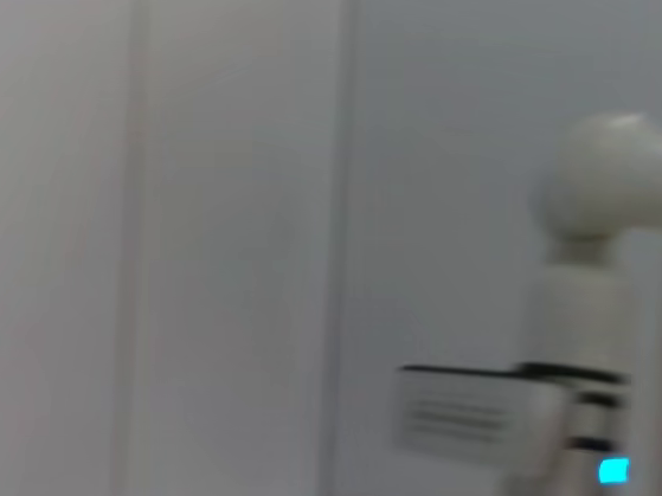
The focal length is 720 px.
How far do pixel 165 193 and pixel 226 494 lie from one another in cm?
29.7

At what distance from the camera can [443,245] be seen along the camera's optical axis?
864 millimetres

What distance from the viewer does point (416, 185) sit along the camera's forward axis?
2.874 ft

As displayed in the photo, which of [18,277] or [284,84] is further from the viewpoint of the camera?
[284,84]

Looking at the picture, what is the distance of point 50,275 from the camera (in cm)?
47.2

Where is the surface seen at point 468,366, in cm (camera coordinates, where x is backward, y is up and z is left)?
(-85.1, -13.9, -16.1)

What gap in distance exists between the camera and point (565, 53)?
829 millimetres

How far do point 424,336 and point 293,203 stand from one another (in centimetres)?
24.3

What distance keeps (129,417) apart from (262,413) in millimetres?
194

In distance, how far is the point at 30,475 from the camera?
0.47m

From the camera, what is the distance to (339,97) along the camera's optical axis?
2.777 feet

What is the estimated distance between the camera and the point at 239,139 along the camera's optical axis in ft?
2.18

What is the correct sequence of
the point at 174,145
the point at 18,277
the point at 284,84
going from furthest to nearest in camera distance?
the point at 284,84 → the point at 174,145 → the point at 18,277

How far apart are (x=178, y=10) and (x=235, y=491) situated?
1.441ft

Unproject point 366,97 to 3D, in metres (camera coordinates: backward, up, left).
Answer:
(-0.899, 0.188, -0.044)

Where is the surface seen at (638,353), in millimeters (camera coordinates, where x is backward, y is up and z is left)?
(-802, -115, -336)

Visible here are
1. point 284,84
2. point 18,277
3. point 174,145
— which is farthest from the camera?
point 284,84

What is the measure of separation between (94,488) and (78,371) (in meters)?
0.09

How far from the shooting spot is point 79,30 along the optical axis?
0.48m

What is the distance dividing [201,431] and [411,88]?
484 mm

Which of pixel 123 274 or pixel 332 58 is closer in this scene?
pixel 123 274

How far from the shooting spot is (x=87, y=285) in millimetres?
501

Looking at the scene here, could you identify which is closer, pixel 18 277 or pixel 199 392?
pixel 18 277
